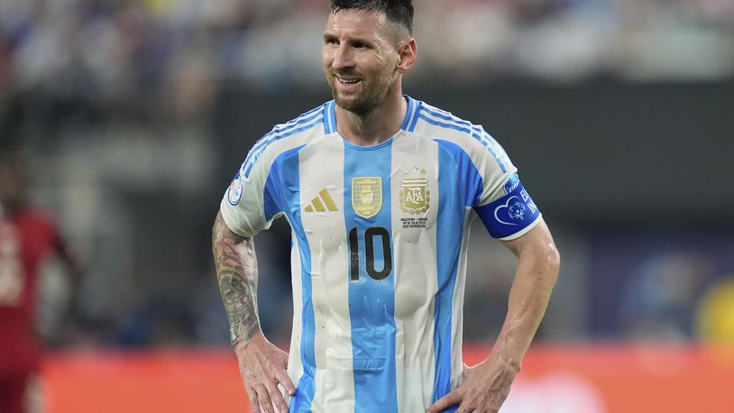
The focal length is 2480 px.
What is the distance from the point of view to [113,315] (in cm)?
2275

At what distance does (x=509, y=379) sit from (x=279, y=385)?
2.96 feet

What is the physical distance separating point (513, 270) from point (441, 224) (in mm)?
19992

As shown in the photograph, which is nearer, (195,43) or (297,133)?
(297,133)

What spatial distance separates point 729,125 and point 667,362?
344 inches

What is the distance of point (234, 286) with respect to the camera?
927 cm

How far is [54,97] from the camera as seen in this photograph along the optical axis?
25.0 metres

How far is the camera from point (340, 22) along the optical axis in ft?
27.2

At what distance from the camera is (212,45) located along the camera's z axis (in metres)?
26.4

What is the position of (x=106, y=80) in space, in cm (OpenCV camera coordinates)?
(-267, -129, 2542)

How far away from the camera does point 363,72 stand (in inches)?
325

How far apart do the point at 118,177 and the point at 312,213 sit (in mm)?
17562

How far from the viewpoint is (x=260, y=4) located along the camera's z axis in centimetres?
2716

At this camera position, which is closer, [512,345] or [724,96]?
[512,345]

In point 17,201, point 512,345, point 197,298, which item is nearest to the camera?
point 512,345

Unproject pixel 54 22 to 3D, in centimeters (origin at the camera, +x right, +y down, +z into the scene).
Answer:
(-333, -197, 2645)

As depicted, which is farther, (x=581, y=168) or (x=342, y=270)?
(x=581, y=168)

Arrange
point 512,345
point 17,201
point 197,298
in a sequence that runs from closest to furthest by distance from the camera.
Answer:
1. point 512,345
2. point 17,201
3. point 197,298

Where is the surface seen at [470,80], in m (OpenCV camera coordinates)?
(1.08, -1.31, 25.86)

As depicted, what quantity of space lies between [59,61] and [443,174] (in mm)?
17310

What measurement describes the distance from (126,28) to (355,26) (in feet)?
60.3

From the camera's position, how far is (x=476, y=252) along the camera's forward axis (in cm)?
2920

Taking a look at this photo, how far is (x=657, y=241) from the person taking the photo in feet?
94.5
